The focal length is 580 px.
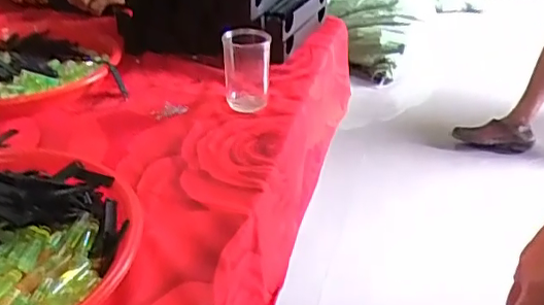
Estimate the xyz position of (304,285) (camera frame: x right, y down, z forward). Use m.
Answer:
(0.073, 0.300, 1.296)

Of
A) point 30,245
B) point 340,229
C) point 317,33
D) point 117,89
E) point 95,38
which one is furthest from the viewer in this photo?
point 340,229

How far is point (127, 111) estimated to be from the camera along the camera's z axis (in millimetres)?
644

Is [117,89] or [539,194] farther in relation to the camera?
[539,194]

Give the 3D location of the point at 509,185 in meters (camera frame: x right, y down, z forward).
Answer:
(0.648, 0.091, 1.570)

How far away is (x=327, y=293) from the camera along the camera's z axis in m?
1.34

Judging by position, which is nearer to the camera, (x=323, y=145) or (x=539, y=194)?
(x=323, y=145)

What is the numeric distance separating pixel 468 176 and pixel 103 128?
1.17 metres

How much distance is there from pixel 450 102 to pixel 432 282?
1.55m

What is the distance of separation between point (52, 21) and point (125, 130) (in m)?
0.32

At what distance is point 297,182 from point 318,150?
0.509 feet

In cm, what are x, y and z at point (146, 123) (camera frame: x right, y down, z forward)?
(-13.5, -3.2, 62.0)

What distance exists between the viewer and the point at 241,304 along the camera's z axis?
49.3 centimetres

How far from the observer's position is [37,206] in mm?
444

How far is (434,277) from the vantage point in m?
1.45

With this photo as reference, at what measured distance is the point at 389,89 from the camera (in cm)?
205.7

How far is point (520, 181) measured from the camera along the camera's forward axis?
158.7 centimetres

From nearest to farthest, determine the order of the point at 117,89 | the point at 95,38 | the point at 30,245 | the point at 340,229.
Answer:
the point at 30,245 < the point at 117,89 < the point at 95,38 < the point at 340,229

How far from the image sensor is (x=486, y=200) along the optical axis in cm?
153.4

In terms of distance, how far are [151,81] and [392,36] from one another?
1.50 meters

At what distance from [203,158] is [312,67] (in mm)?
247

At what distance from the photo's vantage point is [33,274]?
0.41m

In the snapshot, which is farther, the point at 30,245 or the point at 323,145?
the point at 323,145
